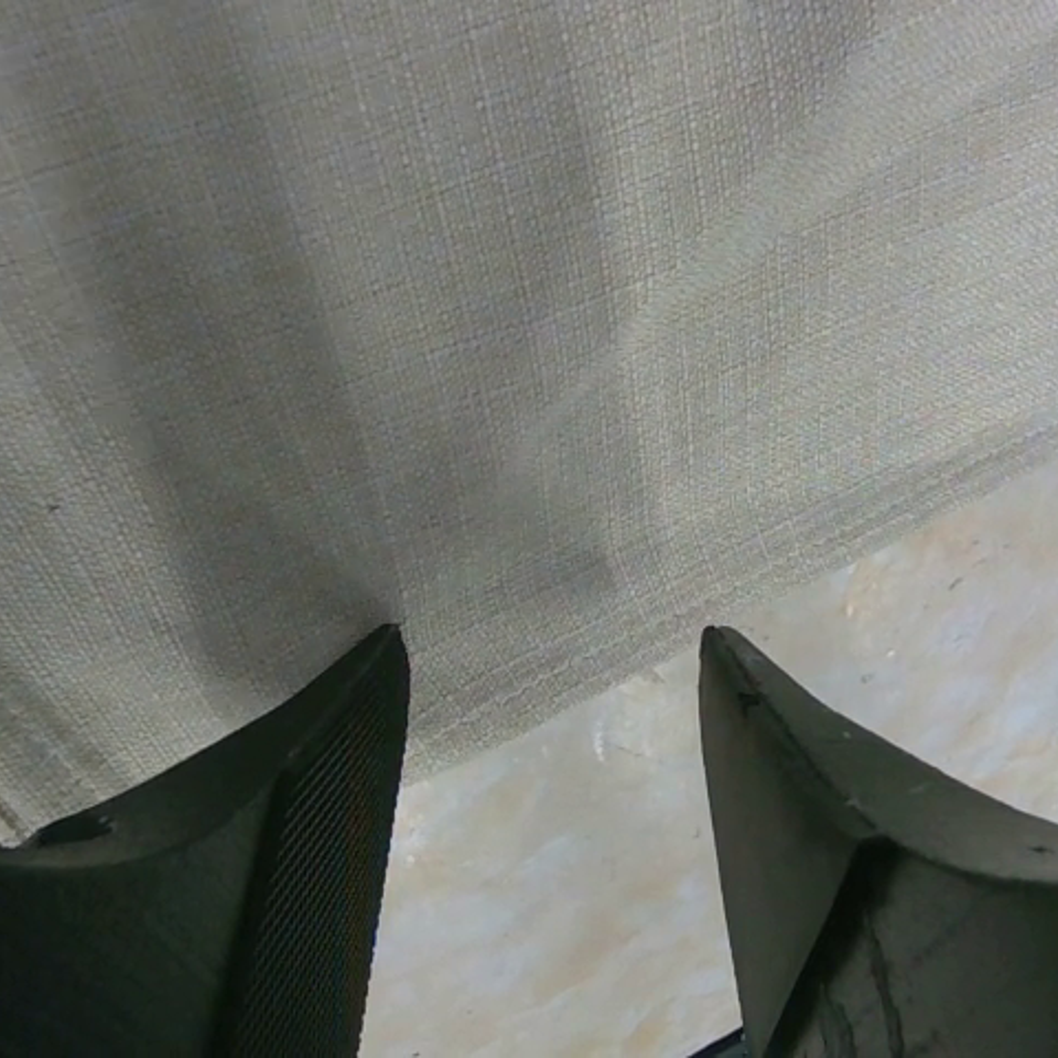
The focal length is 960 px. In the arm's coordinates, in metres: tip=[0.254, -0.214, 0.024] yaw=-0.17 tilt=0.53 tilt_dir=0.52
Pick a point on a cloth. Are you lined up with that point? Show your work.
Cloth: pixel (201, 331)
Spot straight below the gripper: (515, 602)
Error right in the image ≈ -0.042 m
Error up in the image ≈ 0.055 m
Image right, in the arm's axes = (cos(yaw), sin(yaw)) = (cos(-0.17), sin(-0.17)) = (0.986, -0.169)
Image up, in the arm's axes = (-sin(yaw), cos(yaw)) = (0.169, 0.986)
Move = error right × image right + error up × image up = -0.042 × (0.986, -0.169) + 0.055 × (0.169, 0.986) = (-0.032, 0.061) m
Goal = tip + move = (0.254, -0.214) + (-0.032, 0.061) = (0.222, -0.153) m
Length of the move = √((-0.032)² + 0.061²) = 0.069 m
Lined up (within 0.02 m)? 0.069 ≥ 0.02, so no
